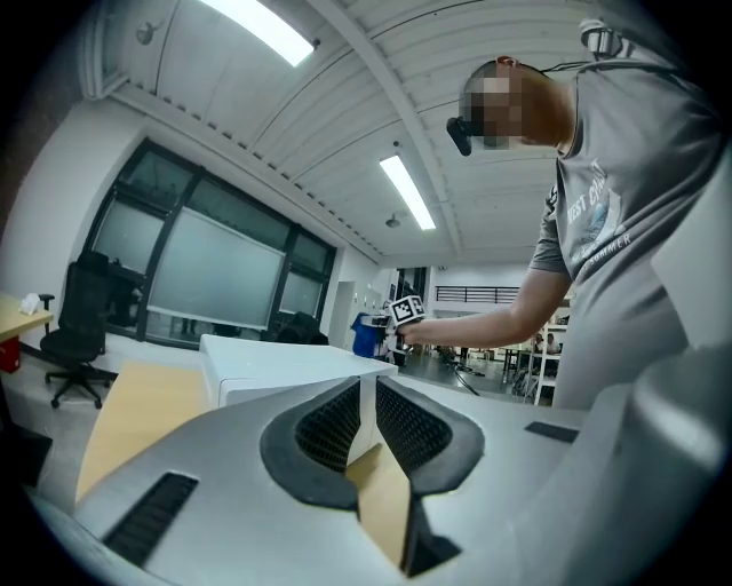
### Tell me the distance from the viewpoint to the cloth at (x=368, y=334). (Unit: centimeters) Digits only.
55.9

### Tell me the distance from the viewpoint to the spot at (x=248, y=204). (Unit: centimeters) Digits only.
217.9

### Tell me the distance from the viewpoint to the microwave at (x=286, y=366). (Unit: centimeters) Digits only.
29.8

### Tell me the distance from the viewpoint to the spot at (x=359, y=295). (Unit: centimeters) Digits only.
304.9

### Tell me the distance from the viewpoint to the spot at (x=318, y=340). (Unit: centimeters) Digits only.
147.2

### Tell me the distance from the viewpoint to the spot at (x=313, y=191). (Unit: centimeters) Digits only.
238.0

